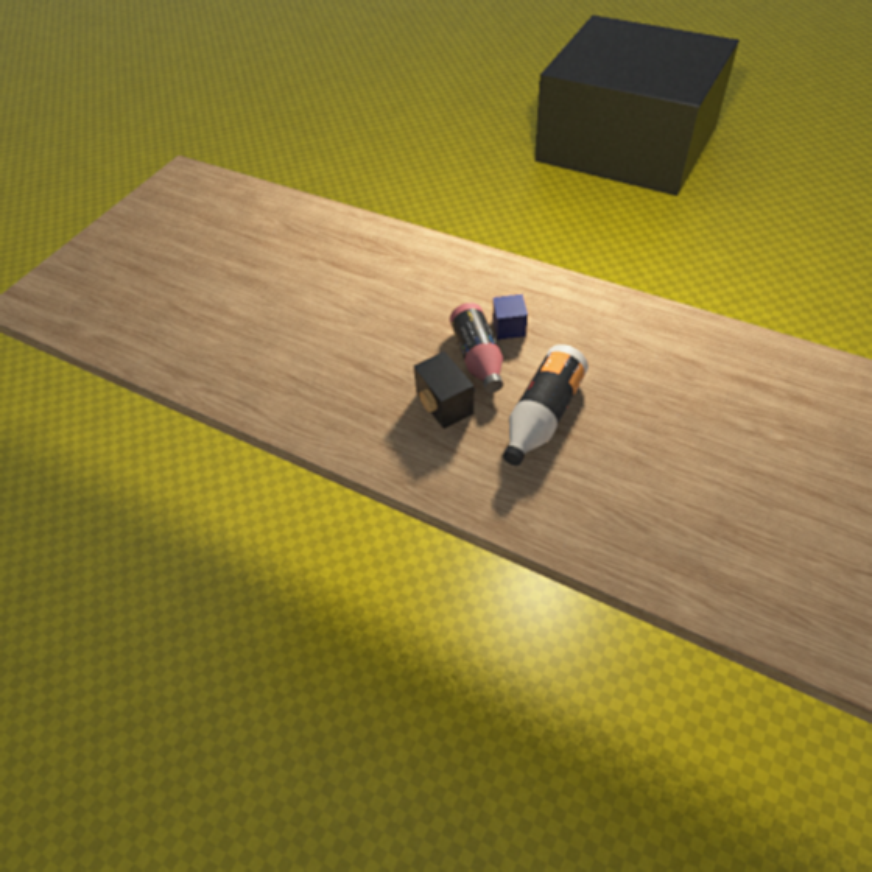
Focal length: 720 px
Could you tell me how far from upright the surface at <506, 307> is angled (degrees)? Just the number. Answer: 90
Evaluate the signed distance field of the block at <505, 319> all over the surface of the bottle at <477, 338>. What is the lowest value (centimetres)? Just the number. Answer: 1.3
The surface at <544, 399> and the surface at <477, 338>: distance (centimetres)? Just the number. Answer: 16.7
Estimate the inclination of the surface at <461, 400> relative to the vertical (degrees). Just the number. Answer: 1
